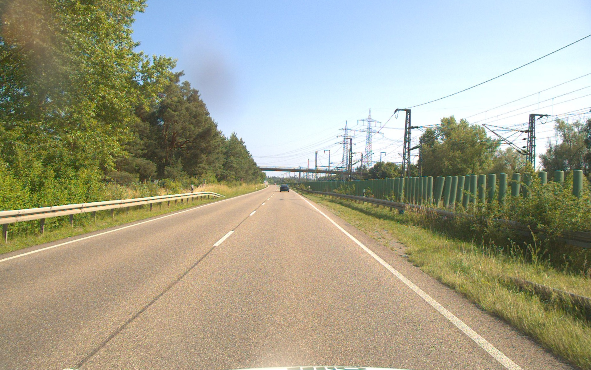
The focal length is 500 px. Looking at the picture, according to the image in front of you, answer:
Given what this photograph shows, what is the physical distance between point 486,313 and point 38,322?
5121 mm

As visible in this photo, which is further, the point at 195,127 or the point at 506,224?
the point at 195,127

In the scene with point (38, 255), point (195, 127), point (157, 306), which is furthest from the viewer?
point (195, 127)

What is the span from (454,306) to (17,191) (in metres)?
15.1

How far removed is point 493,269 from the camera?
8.04 m

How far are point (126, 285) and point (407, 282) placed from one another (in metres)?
4.30

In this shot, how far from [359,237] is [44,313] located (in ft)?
33.1

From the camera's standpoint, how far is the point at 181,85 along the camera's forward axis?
74.9 metres

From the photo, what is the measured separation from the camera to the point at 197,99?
7609cm

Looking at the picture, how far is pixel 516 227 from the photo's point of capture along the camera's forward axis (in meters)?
12.6

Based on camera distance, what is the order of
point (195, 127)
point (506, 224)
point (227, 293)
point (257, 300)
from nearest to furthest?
point (257, 300)
point (227, 293)
point (506, 224)
point (195, 127)

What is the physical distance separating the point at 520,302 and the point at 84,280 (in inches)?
248

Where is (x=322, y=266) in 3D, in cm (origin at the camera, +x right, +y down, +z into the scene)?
(41, 152, 936)

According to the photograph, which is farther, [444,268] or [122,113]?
[122,113]

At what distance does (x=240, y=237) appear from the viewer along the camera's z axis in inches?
558

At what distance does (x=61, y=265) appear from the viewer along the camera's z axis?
914cm

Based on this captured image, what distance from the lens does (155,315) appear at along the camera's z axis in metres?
5.73

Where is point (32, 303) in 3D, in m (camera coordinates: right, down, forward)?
(-3.41, 1.47, 6.32)

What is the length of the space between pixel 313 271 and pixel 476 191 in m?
9.24

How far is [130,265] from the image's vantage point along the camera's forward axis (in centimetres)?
926

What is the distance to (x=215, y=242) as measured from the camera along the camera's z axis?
12997 millimetres

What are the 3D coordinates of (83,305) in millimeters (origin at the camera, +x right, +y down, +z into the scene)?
(-2729, 1479, 6243)

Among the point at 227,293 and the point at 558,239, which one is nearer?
the point at 227,293
